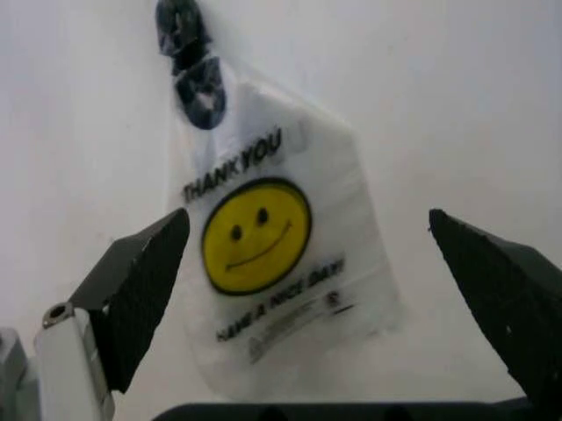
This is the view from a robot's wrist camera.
(1) Between the bag at (263, 246) and the spot at (142, 377), which is nearer the lens? Use a full sentence.
Solution: From the camera's viewpoint, the closer of the spot at (142, 377) and the bag at (263, 246) is the bag at (263, 246).
(2) Guess how far the spot at (375, 153) is from the lens. Use a full sentence.
Solution: In camera coordinates, the spot at (375, 153) has a depth of 37 centimeters.
(3) How far away does the spot at (86, 176) sit from the point where this was shot? Use a full sentence.
Solution: The estimated depth of the spot at (86, 176) from the camera is 44 centimeters.
(4) Quick sanity check: the spot at (455, 159) more than 70 centimeters out from the camera? Write 1 for yes and 0 for no.
Solution: 0
(5) Tell which is farther away: the spot at (332, 203) or the spot at (15, 194). Use a full sentence.
Solution: Out of the spot at (332, 203) and the spot at (15, 194), the one further from the camera is the spot at (15, 194).
(6) what is distance of the spot at (33, 139) to the camera
Use a full sentence.
Solution: The camera sees the spot at (33, 139) at a depth of 44 centimeters.
